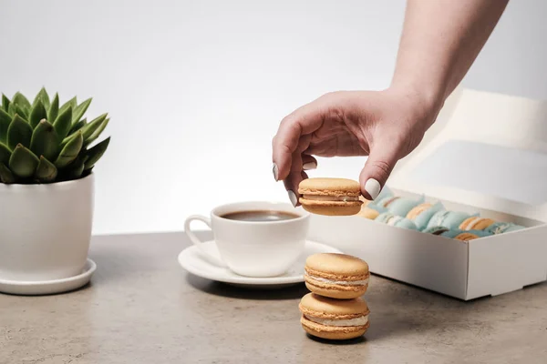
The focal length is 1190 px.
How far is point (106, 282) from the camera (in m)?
1.006
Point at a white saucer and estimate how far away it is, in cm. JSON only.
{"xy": [233, 278], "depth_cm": 96.5}
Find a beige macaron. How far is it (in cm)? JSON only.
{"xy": [334, 317], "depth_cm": 85.6}
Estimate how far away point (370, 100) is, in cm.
93.8
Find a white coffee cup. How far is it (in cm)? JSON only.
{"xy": [254, 238], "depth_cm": 96.8}
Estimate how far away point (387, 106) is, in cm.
93.6
